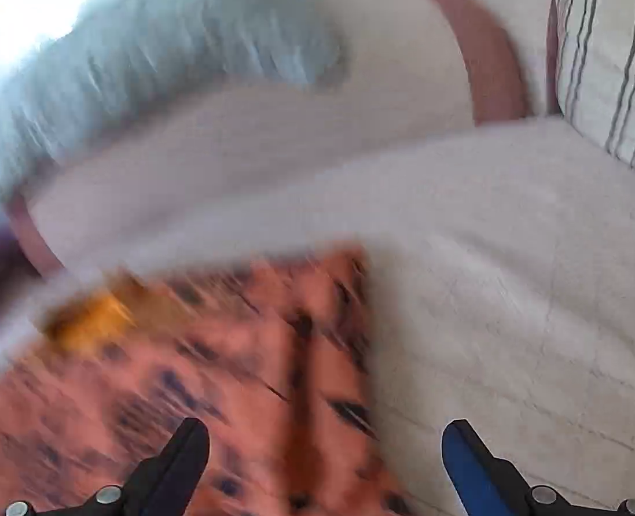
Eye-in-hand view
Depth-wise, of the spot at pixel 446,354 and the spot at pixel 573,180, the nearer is the spot at pixel 446,354.
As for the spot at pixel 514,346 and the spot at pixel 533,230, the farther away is the spot at pixel 533,230.
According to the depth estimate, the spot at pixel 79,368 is 20.9 centimetres from the camera.
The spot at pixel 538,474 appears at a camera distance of 11.9 centimetres.
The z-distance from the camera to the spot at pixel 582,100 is 33.8 centimetres.
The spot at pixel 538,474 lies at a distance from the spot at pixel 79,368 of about 29.5 centimetres.
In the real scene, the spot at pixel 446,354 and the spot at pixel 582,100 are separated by 41.8 centimetres, point to point.
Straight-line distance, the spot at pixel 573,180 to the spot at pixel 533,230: 10.3 centimetres.
